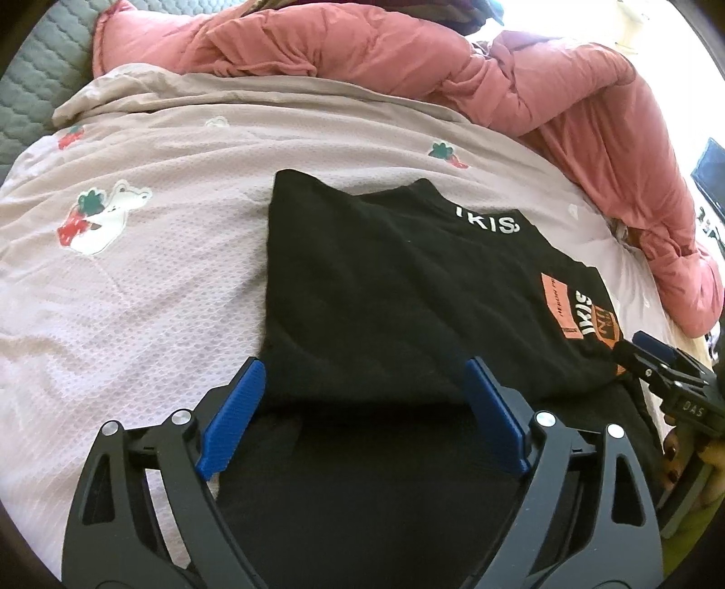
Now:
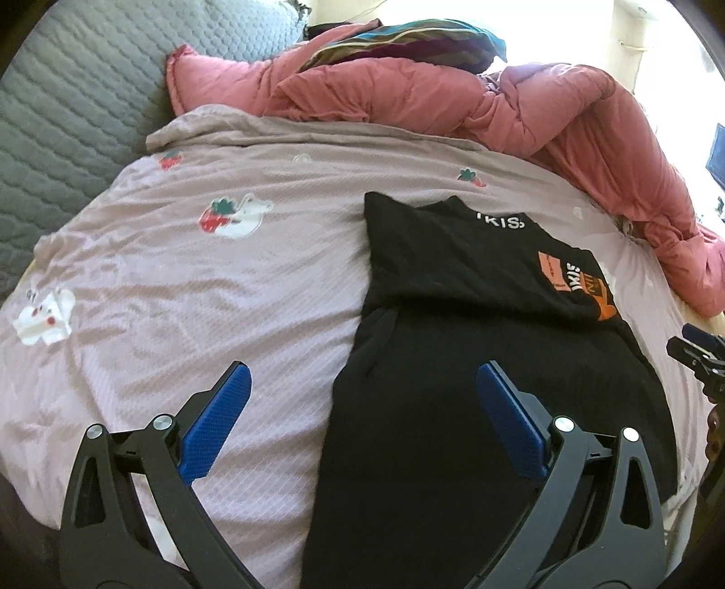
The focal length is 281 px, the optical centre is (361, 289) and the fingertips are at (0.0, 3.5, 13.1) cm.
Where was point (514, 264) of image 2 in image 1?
[511, 300]
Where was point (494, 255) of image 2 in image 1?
[484, 284]
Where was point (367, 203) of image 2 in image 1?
[277, 188]
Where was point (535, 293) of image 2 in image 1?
[546, 359]
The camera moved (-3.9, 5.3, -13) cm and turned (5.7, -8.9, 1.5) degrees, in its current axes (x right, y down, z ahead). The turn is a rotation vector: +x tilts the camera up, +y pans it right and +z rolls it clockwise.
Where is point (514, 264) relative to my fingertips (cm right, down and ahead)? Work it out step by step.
Same point in image 1: (511, 300)
Lens distortion: too large to triangulate
Depth ≈ 30.2 cm
Right of the camera ≈ 18.5 cm
Down from the camera ≈ -3.0 cm
From the fingertips = (right, down, depth) - fingertips = (18.5, -3.0, 30.2) - (0.0, 3.5, 13.1) = (18.5, -6.5, 17.1) cm
If I closed now, would that point be between the fingertips? no
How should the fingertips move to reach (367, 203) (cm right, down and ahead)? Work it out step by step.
Same point in image 1: (277, 188)
Lens distortion: too large to triangulate
Depth ≈ 32.4 cm
Right of the camera ≈ 0.7 cm
Down from the camera ≈ -10.3 cm
From the fingertips = (right, down, depth) - fingertips = (0.7, -10.3, 32.4) - (0.0, 3.5, 13.1) = (0.7, -13.8, 19.3) cm
If I closed now, would that point be between the fingertips? no
